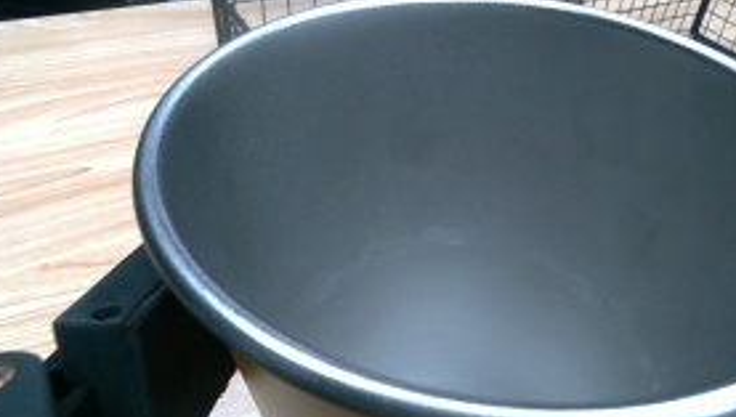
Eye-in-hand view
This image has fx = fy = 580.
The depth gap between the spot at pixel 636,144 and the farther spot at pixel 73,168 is 19.3 cm.
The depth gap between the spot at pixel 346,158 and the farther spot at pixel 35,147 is 19.4 cm.
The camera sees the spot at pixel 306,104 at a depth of 8.7 cm.
